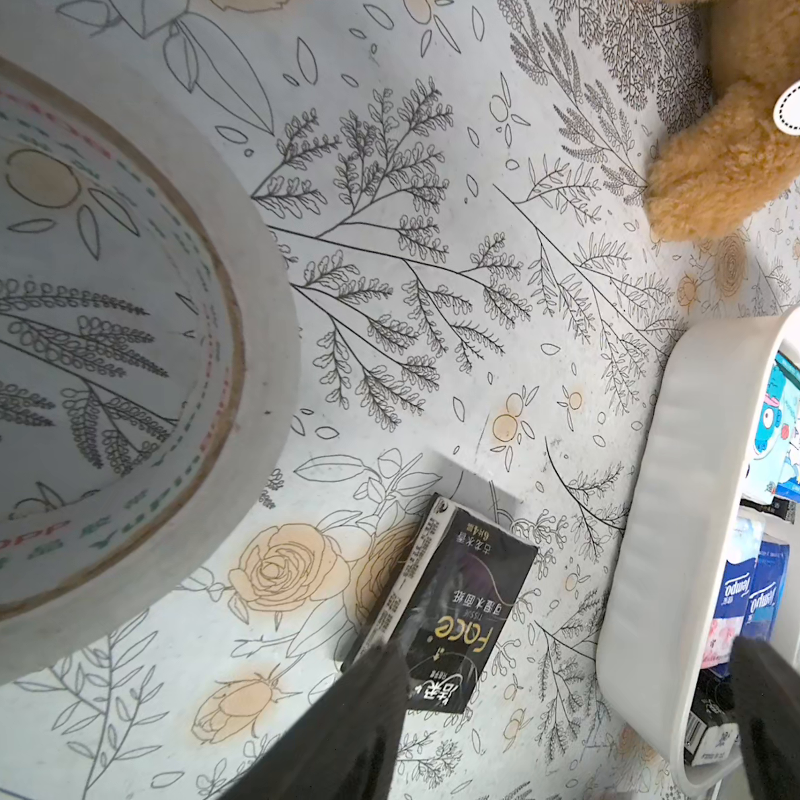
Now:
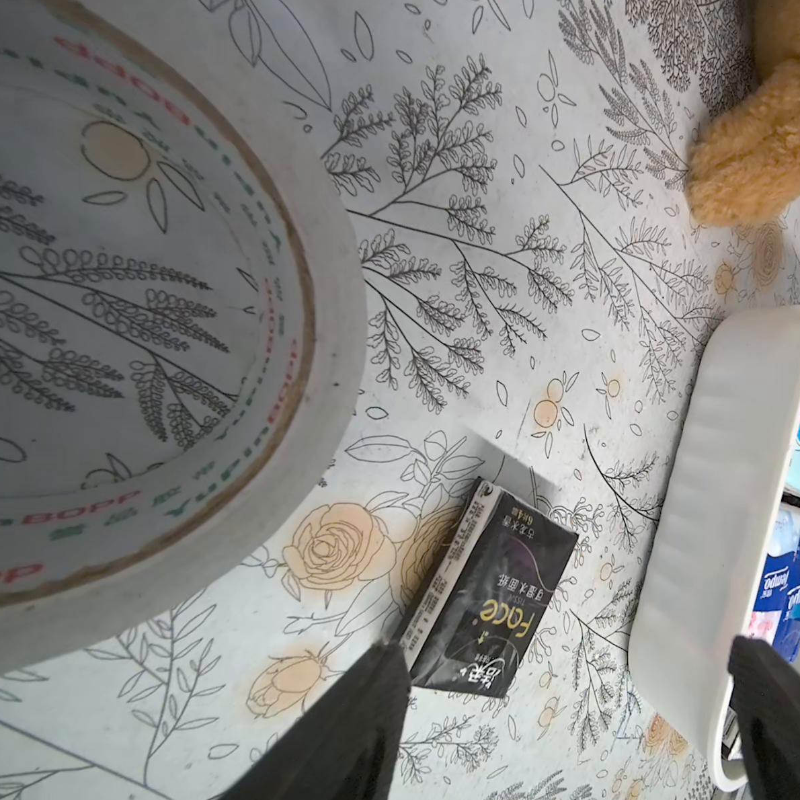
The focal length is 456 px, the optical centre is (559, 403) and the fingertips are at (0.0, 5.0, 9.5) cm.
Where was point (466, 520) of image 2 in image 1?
[421, 537]
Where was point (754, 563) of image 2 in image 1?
[713, 572]
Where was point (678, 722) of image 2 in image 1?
[645, 729]
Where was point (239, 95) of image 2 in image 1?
[158, 132]
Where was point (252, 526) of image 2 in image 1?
[180, 556]
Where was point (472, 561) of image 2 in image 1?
[427, 578]
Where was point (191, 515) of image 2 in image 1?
[116, 547]
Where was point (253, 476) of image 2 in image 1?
[181, 506]
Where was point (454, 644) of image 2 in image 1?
[408, 662]
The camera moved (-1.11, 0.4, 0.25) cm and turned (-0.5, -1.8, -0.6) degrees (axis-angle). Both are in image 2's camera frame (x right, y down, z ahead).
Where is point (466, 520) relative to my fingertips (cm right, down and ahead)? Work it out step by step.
Same point in image 1: (421, 537)
Lens distortion: small
With the camera's turn undone = (421, 537) rotated by (0.5, 1.8, 0.6) degrees = (435, 530)
Parallax in x = 435 - 466 = -31 px
Pixels from centre = 435 - 559 = -124 px
Depth = (focal length × move right - pixels from centre × move ahead) / parallax = (456 × (-1.11) - (-124) × 0.25) / (-31) = (-506.16 - (-31)) / (-31) = -475.16 / (-31) = 15.3 cm
Right of the camera ≈ -3.1 cm
Down from the camera ≈ 3.7 cm
Offset = (right, down, depth) - fingertips = (-3.1, 3.7, 15.3) - (0.0, 5.0, 9.5) = (-3.1, -1.3, 5.8) cm
Would closing now pinch that exact spot? no
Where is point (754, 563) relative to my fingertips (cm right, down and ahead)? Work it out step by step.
Same point in image 1: (713, 572)
Lens distortion: small
With the camera's turn undone = (713, 572) rotated by (0.5, 1.8, 0.6) degrees = (727, 571)
Parallax in x = 727 - 754 = -27 px
Pixels from centre = 727 - 559 = 168 px
Depth = (focal length × move right - pixels from centre × move ahead) / parallax = (456 × (-1.11) - 168 × 0.25) / (-27) = (-506.16 - 42) / (-27) = -548.16 / (-27) = 20.3 cm
Right of the camera ≈ 8.7 cm
Down from the camera ≈ 6.7 cm
Offset = (right, down, depth) - fingertips = (8.7, 6.7, 20.3) - (0.0, 5.0, 9.5) = (8.7, 1.7, 10.8) cm
Would closing now pinch that exact spot? no
